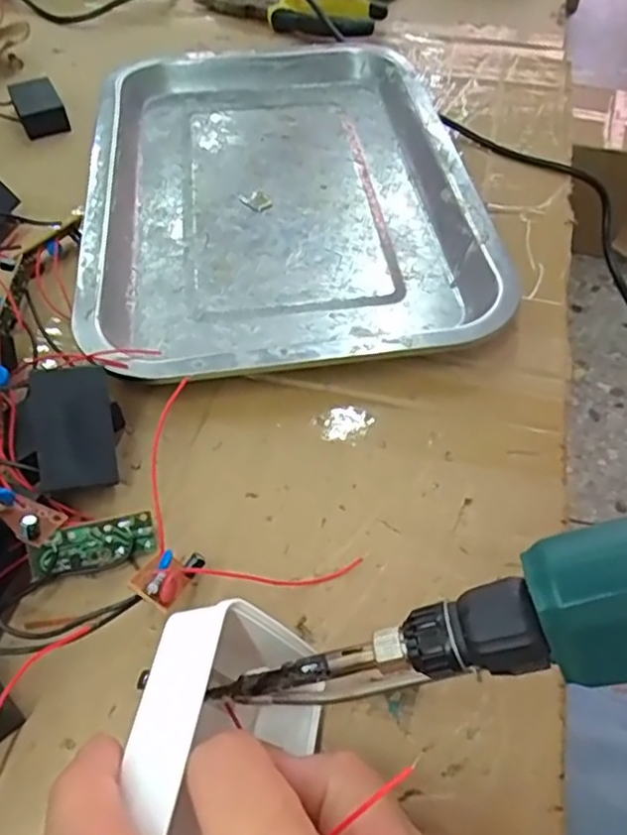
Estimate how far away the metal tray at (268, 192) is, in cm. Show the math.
Opposite edges: (75, 284), (519, 287)
Physical size ≈ 26.0 cm
Size in the image = √((519 − 75)² + (287 − 284)²) = 444 px
Focal length ≈ 670 px
Distance = focal length × physical size ÷ size in the image = 670 × 26.0 ÷ 444 = 39.2 cm
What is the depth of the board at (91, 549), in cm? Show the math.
Opposite edges: (28, 558), (155, 534)
Physical size ≈ 4.7 cm
Size in the image = √((155 − 28)² + (558 − 534)²) = 129 px
Distance = focal length × physical size ÷ size in the image = 670 × 4.7 ÷ 129 = 24.4 cm
